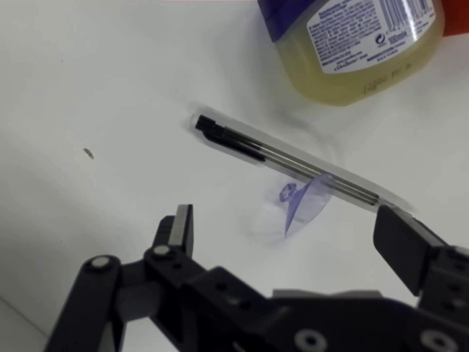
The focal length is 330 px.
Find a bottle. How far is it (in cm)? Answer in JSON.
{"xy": [361, 51], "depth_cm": 14.2}
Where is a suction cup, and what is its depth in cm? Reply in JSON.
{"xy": [307, 203], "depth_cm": 21.0}
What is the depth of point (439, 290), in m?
0.089
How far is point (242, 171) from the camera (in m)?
0.203
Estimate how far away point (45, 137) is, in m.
0.194
